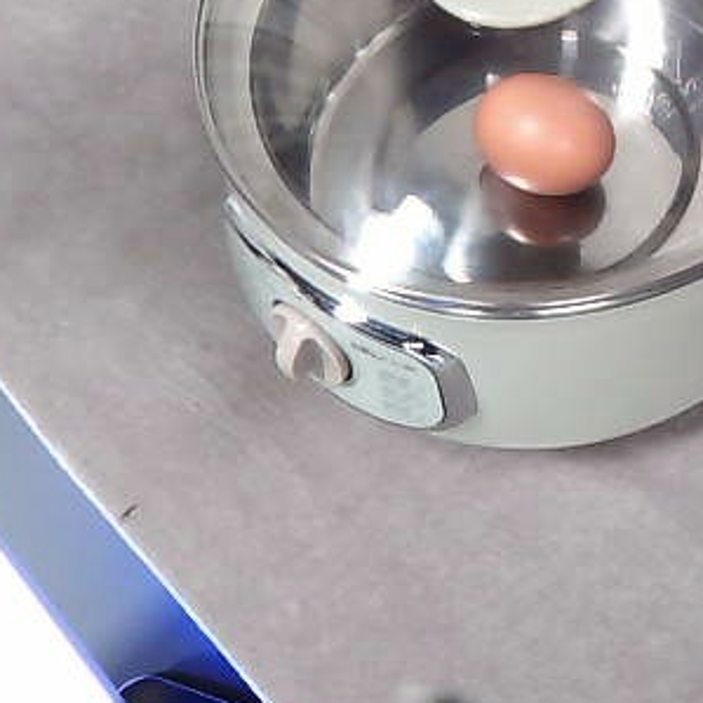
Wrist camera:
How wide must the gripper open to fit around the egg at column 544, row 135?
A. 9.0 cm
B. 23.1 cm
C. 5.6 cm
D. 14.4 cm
C. 5.6 cm
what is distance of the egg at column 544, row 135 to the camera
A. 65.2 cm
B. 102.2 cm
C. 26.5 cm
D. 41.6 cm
D. 41.6 cm
